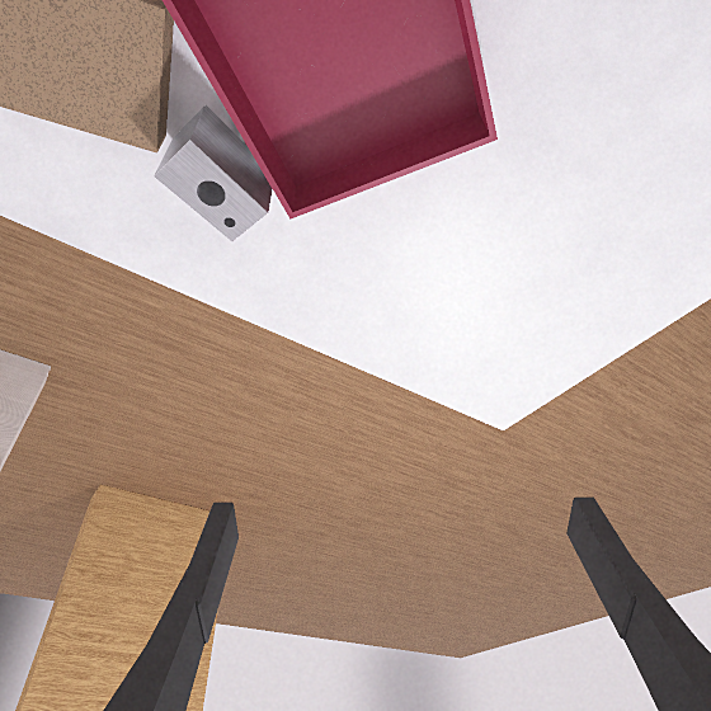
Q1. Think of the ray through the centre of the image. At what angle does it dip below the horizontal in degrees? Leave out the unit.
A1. 42

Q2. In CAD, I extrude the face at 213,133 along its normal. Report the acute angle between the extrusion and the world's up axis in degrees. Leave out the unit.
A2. 90

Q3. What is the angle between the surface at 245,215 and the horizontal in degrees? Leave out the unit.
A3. 0

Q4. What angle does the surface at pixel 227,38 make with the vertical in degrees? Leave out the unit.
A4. 90

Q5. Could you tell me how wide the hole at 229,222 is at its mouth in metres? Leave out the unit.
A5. 0.01

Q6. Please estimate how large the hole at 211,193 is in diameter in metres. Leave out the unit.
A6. 0.02

